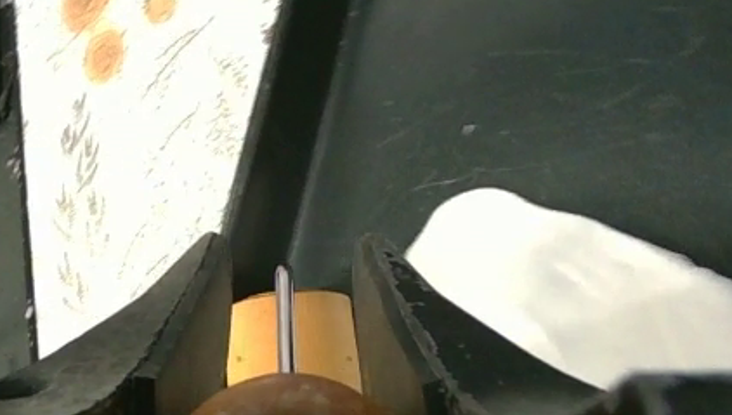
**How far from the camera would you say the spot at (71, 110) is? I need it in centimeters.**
Approximately 34.8 centimeters

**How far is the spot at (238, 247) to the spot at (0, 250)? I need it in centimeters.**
Approximately 16.2 centimeters

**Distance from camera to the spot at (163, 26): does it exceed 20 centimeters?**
Yes

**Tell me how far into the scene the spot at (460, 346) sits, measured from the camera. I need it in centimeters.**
Approximately 9.1 centimeters

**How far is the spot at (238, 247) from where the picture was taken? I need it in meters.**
Approximately 0.258 meters

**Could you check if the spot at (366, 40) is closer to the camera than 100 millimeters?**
No

